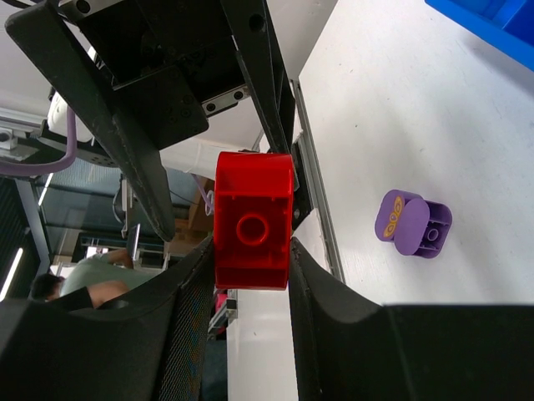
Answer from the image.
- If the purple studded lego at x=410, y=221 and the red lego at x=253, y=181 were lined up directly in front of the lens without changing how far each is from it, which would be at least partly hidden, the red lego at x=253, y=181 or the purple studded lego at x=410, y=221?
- the purple studded lego
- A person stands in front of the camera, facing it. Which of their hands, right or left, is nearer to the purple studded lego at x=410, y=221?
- left
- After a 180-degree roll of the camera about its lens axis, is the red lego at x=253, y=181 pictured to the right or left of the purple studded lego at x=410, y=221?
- right
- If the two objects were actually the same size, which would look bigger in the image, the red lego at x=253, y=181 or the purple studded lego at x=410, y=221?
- the red lego
